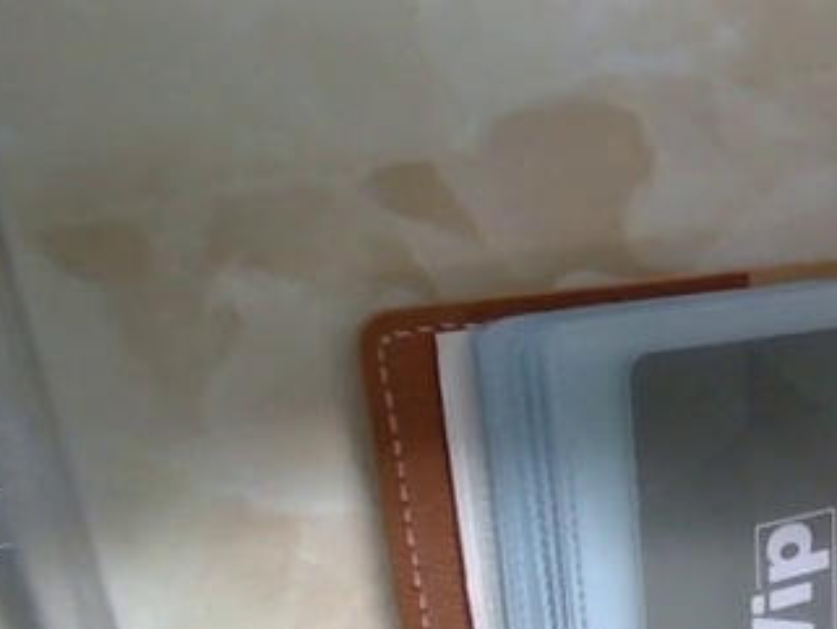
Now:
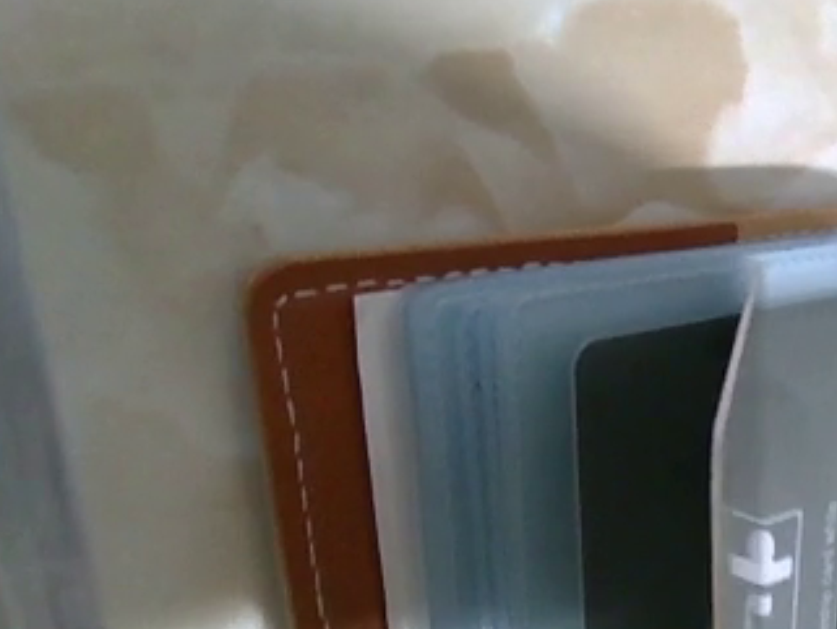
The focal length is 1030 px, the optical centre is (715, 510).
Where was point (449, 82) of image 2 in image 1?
[385, 189]
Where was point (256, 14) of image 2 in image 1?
[223, 153]
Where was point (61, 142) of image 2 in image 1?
[79, 260]
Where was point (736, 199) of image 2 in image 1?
[657, 263]
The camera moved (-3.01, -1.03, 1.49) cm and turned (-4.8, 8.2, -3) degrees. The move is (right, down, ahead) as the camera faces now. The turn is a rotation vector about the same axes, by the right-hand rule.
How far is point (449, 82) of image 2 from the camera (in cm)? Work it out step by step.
In image 1: (385, 189)
Lens distortion: small
Without the rotation = (385, 189) rotated by (4.8, -8.2, 3) degrees = (221, 46)
Disparity in x = 221 - 449 = -228 px
Pixels from centre = 221 - 715 = -494 px
Depth = (focal length × move right - pixels from centre × move ahead) / disparity = (1030 × (-3.01) - (-494) × 1.49) / (-228) = (-3100.3 - (-736.06)) / (-228) = -2364.24 / (-228) = 10.4 cm
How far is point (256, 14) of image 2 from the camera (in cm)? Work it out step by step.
In image 1: (223, 153)
Lens distortion: small
Without the rotation = (223, 153) rotated by (4.8, -8.2, 3) degrees = (29, -16)
Disparity in x = 29 - 256 = -227 px
Pixels from centre = 29 - 715 = -686 px
Depth = (focal length × move right - pixels from centre × move ahead) / disparity = (1030 × (-3.01) - (-686) × 1.49) / (-227) = (-3100.3 - (-1022.14)) / (-227) = -2078.16 / (-227) = 9.2 cm
